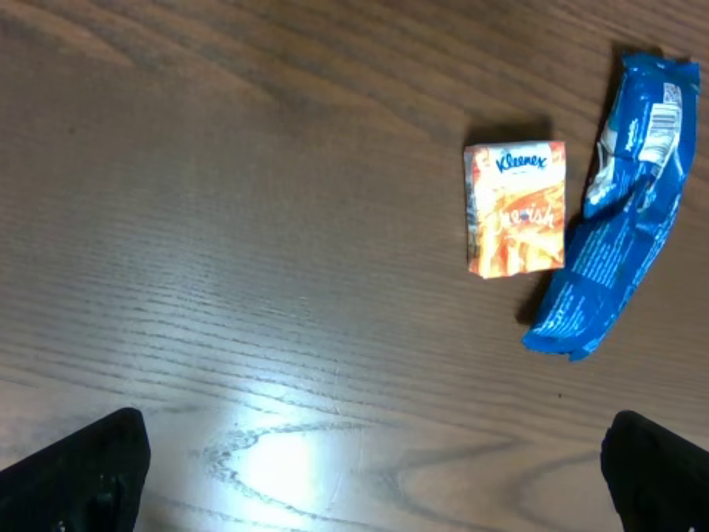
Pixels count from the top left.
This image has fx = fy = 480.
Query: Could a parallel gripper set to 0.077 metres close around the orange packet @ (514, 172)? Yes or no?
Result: Yes
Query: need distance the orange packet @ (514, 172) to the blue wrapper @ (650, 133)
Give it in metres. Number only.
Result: 0.086
